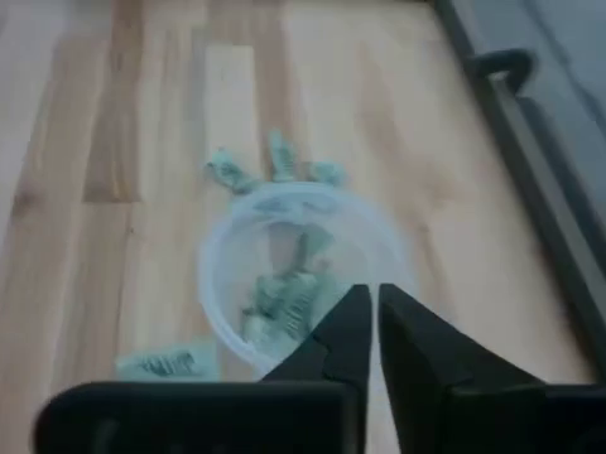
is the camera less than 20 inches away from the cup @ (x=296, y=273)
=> Yep.
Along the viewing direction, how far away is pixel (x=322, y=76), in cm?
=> Close to 40.4 centimetres.
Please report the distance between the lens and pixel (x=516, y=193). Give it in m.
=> 0.357 metres from the camera.
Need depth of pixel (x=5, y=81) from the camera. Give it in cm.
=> About 35.4 centimetres.
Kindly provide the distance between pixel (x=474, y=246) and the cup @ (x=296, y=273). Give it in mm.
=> It's about 156 millimetres.
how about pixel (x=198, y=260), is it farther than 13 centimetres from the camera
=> Yep.
